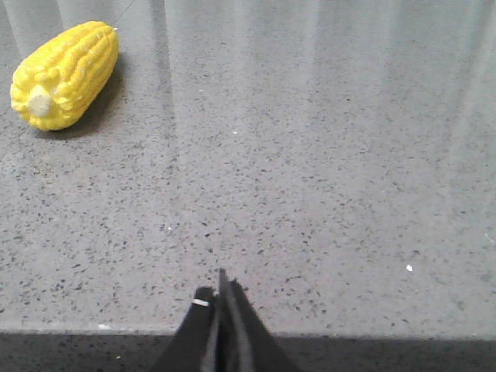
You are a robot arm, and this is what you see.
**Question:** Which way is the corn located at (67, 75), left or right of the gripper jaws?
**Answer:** left

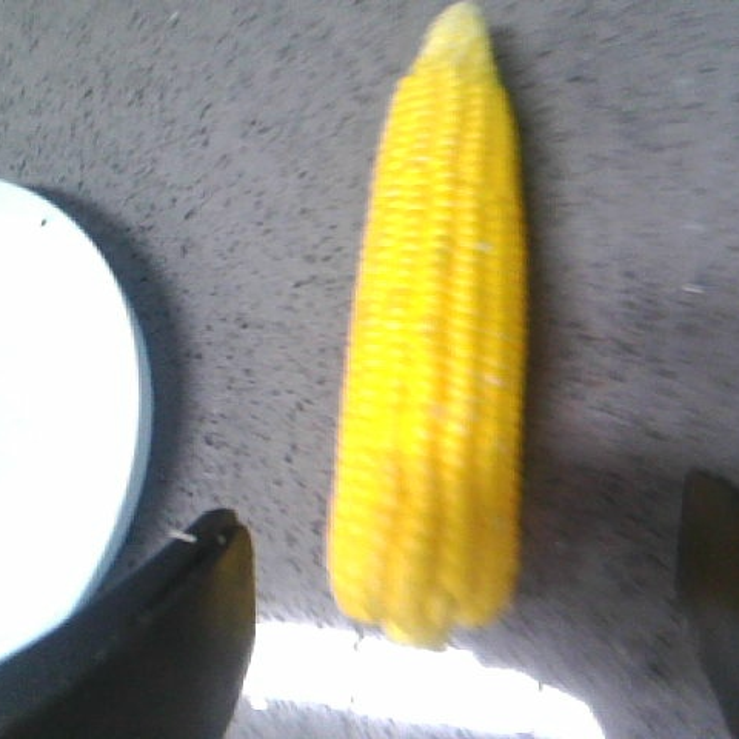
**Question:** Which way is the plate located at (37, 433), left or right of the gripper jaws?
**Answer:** left

